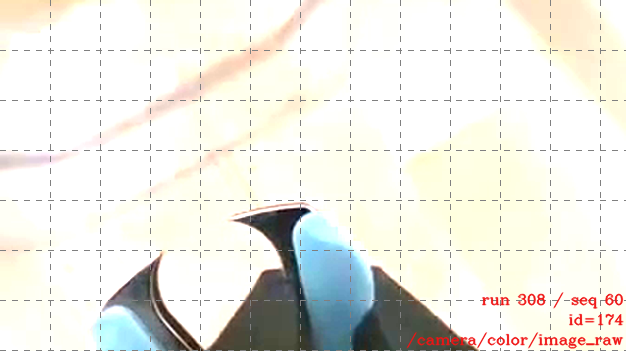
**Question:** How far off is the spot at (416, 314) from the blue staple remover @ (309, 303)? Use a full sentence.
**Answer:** The distance from the blue staple remover @ (309, 303) to the spot at (416, 314) is 0.7 inches.

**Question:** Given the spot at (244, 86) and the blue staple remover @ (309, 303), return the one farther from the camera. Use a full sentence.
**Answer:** Of the spot at (244, 86) and the blue staple remover @ (309, 303), the camera is farther from the spot at (244, 86).

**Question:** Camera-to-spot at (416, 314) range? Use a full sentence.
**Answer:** The spot at (416, 314) lies at roughly 3.4 inches from the camera.

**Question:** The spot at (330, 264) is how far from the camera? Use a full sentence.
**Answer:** The picture puts the spot at (330, 264) at a depth of 3.6 inches.

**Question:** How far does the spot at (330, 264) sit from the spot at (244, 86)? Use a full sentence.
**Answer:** Taking depth into account, the spot at (244, 86) and the spot at (330, 264) are 4.9 inches apart.

